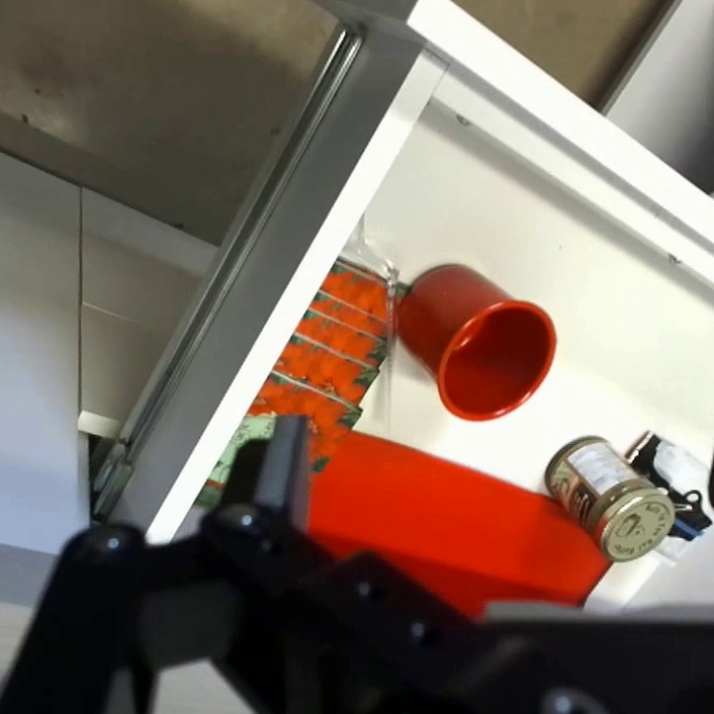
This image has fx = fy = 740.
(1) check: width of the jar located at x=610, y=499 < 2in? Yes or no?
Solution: No
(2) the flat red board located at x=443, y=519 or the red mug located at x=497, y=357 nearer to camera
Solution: The red mug
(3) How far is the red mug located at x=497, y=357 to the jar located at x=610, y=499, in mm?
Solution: 174mm
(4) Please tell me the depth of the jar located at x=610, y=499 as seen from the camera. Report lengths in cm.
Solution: 63.0cm
